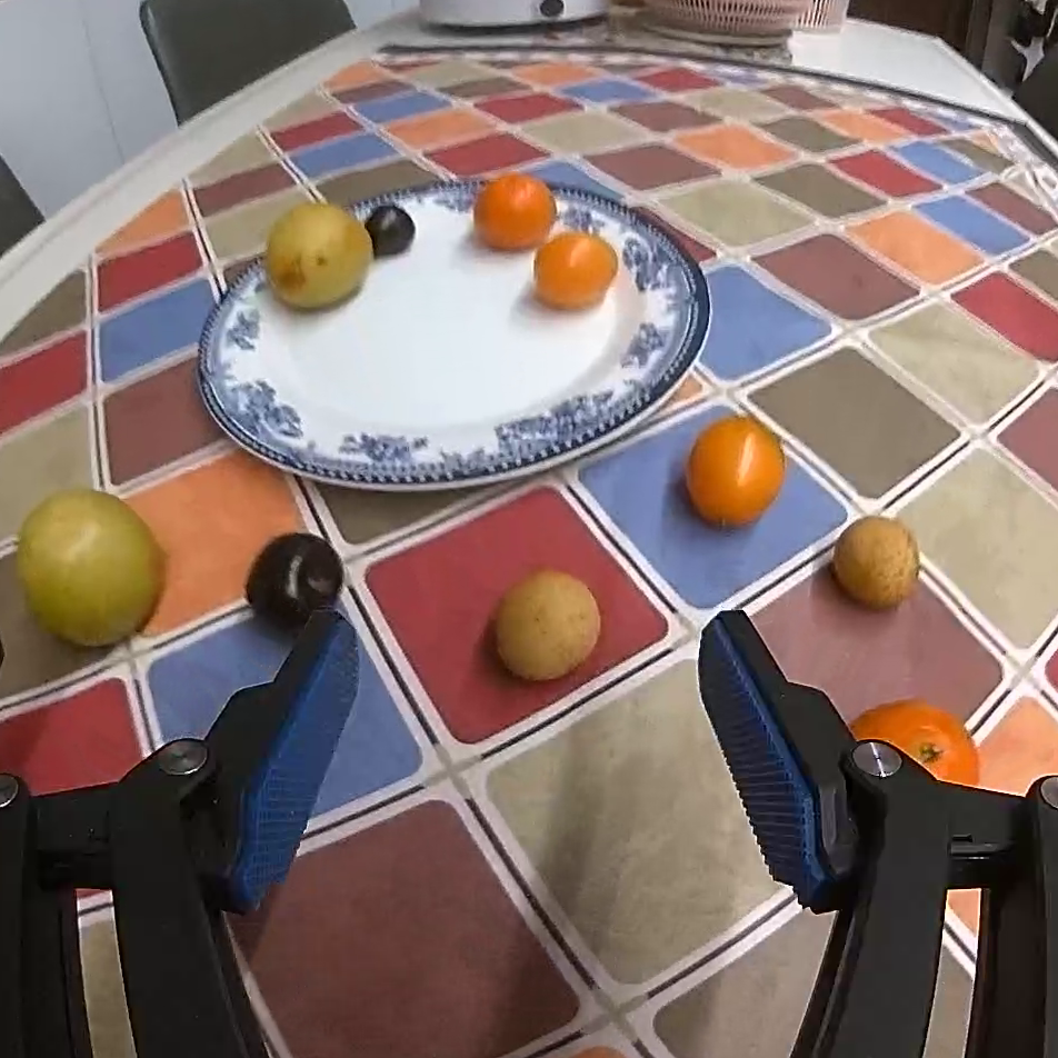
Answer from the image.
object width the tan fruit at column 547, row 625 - 2.8 centimeters
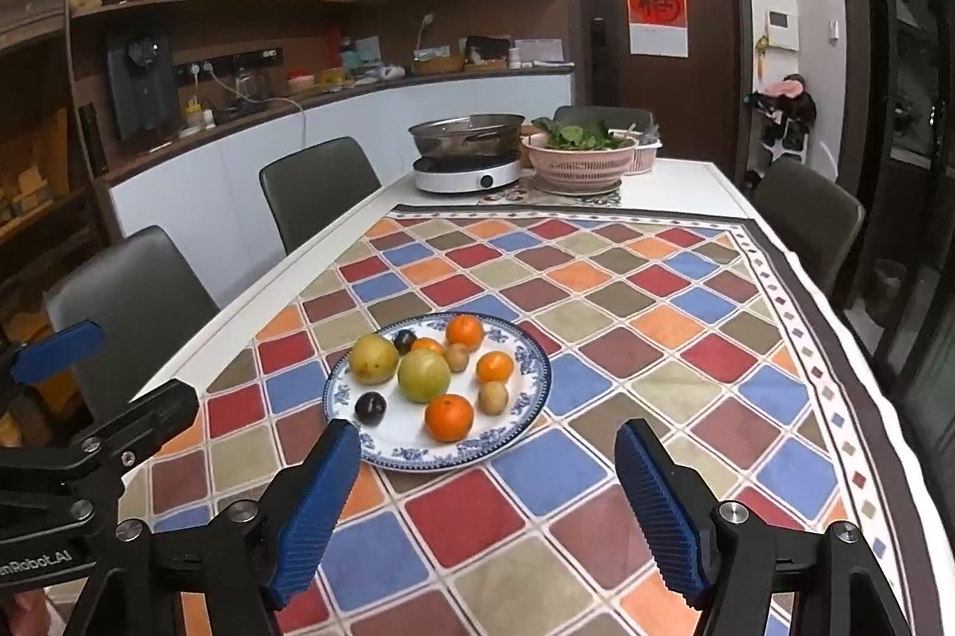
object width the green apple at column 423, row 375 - 4.8 centimeters
